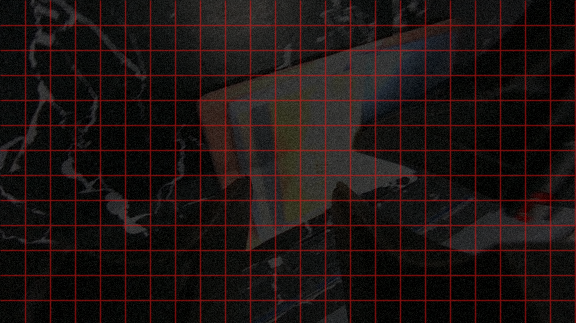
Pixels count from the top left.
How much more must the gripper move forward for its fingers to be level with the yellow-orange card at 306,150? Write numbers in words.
three centimetres

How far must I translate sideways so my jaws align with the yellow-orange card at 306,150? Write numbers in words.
right one centimetre

